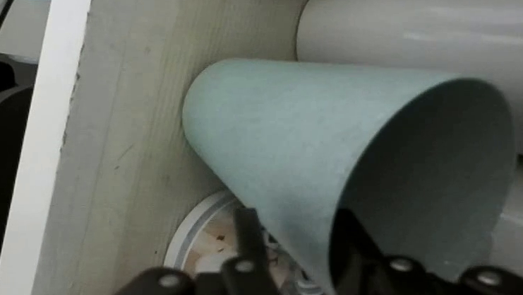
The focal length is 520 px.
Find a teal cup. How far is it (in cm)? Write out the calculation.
Position in the image: (423, 158)
Edges: (218, 176), (508, 190)
Apparent span = √((508 - 218)² + (190 - 176)²) = 290 px
True span ≈ 10.7 cm
Distance from the camera = focal length · true span / apparent span = 520 · 10.7 / 290 = 19.2 cm
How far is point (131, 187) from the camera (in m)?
0.252
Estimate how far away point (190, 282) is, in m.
0.122
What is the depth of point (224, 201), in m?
0.280
